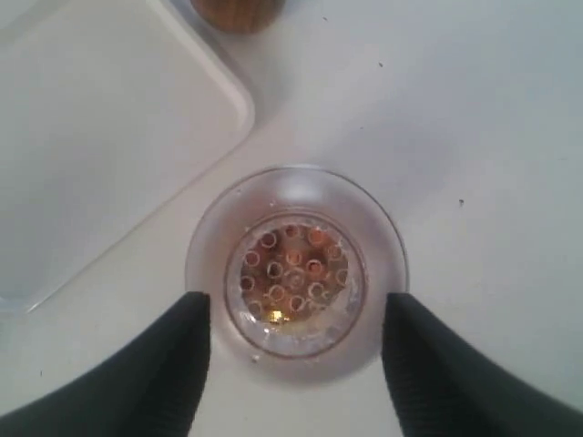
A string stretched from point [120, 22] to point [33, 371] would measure 266 millimetres.
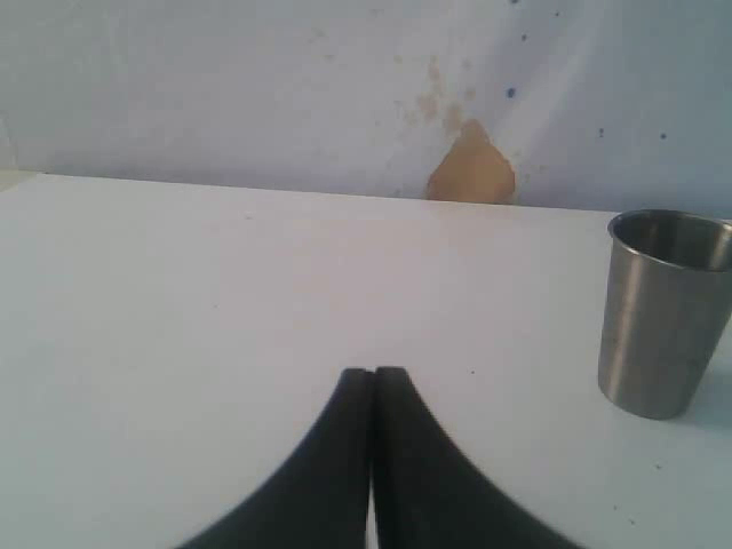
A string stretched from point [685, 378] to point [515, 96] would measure 409 millimetres.
